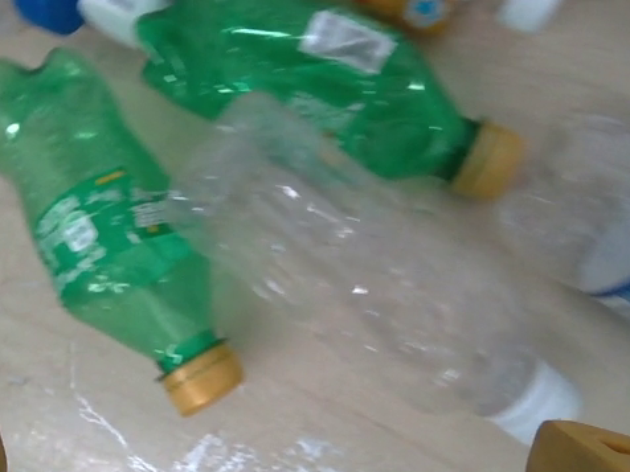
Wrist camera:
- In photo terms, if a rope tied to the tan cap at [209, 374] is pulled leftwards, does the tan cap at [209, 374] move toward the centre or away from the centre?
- away from the centre
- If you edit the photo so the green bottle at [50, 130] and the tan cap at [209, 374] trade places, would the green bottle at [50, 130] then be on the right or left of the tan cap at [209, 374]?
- right
